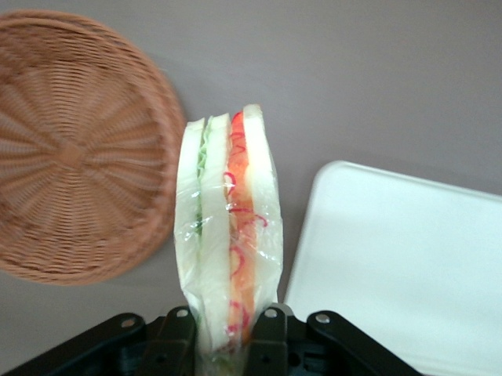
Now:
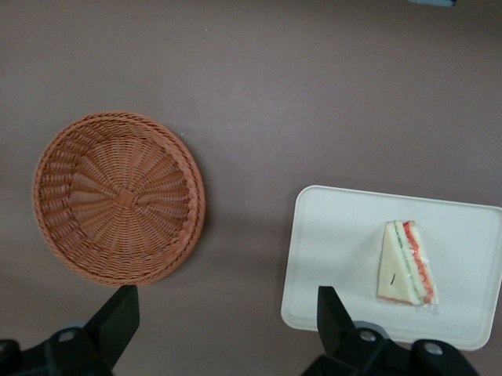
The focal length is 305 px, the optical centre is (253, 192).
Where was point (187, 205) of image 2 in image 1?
[162, 174]
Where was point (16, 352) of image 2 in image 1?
on the gripper
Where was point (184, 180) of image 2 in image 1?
[160, 137]
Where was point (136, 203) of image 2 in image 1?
[85, 163]
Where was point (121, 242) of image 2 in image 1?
[61, 218]
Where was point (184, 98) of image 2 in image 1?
[170, 15]
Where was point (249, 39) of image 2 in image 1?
out of view
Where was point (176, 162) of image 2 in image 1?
[149, 109]
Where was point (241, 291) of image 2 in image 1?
hidden
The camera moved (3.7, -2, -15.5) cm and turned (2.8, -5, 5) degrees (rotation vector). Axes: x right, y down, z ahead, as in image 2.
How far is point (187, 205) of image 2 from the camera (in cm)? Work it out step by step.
Same point in image 1: (162, 174)
Lens distortion: small
Corrected for the turn = (162, 174) rotated by (-2.8, 5, -5) degrees = (190, 196)
Disparity in y = 196 - 205 = -9 px, too small to triangulate
Estimated depth: about 53.2 cm
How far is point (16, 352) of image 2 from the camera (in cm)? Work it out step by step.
Same point in image 1: it moves with the camera, so can't triangulate
Estimated depth: about 10.1 cm
